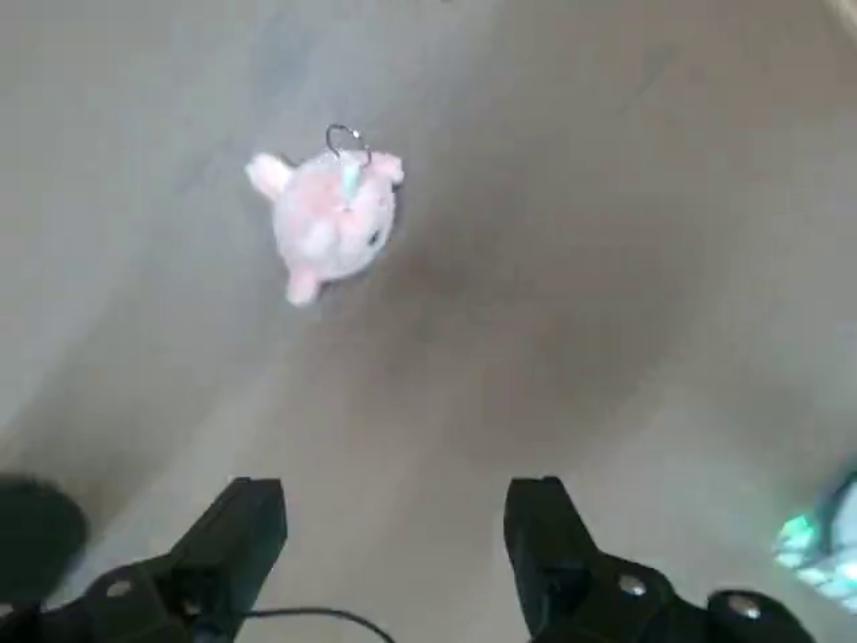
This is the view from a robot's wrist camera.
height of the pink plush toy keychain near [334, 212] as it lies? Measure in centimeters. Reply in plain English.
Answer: It's 9.2 cm tall.
